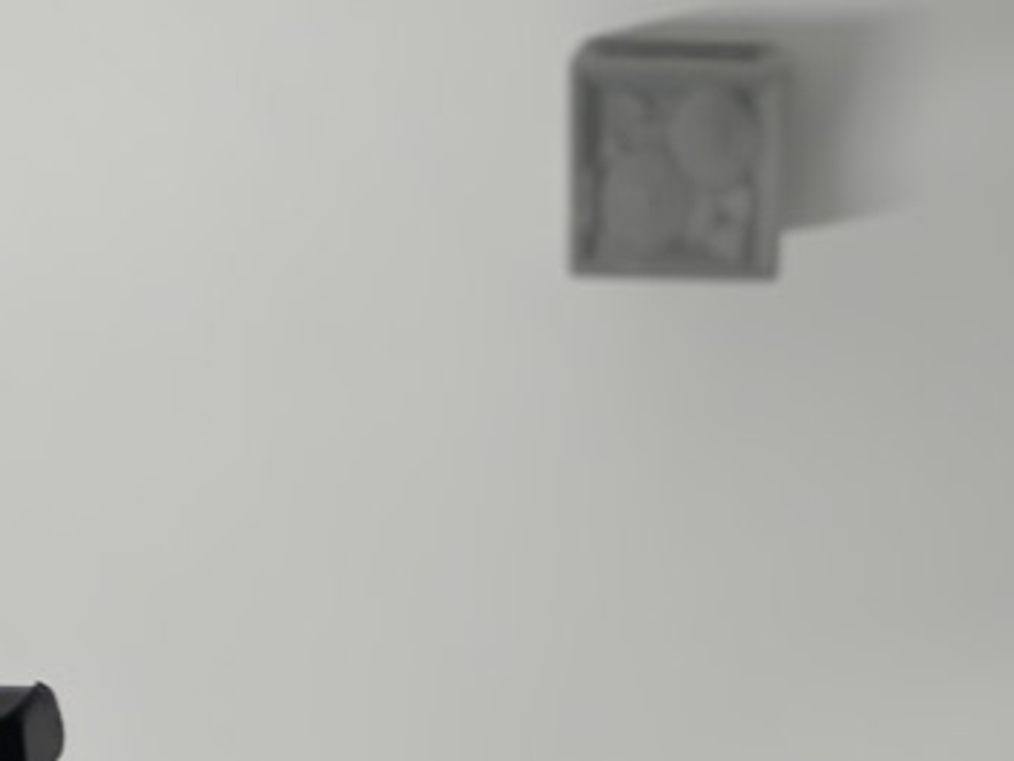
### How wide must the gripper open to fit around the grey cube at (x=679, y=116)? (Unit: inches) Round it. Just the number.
2

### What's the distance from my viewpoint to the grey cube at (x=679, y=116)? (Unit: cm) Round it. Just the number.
36

